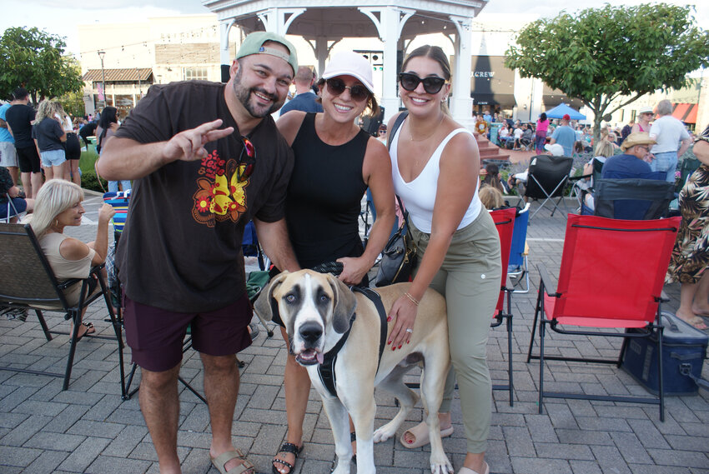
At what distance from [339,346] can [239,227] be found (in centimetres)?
85

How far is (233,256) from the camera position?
260 centimetres

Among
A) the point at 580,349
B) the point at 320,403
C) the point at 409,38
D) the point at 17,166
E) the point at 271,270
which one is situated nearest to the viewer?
the point at 271,270

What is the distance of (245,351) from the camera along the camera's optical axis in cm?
430

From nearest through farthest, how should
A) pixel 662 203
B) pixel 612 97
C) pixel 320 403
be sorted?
pixel 320 403
pixel 662 203
pixel 612 97

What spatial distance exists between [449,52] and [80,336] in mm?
40031

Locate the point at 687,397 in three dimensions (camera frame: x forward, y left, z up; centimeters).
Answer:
(359, -252, -122)

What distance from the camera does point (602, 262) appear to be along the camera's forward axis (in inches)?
134

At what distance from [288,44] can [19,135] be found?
10352mm

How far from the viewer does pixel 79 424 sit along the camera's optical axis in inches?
127

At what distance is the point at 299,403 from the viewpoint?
2.92 meters

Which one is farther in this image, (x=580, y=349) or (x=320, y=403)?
(x=580, y=349)

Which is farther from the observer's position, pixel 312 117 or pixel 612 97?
pixel 612 97

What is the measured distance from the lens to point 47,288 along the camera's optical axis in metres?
3.61

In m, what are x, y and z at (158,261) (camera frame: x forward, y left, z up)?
(2.40, 0.99, -0.12)

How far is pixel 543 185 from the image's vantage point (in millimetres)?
9453

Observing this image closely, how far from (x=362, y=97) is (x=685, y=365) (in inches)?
123

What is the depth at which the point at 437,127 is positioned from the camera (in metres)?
2.54

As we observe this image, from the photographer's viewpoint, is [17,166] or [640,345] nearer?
[640,345]

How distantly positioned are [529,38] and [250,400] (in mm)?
14351

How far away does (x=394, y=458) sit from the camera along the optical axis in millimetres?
2949

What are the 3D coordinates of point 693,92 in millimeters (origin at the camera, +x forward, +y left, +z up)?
(41125, -29340, 12559)

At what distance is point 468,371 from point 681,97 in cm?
5109
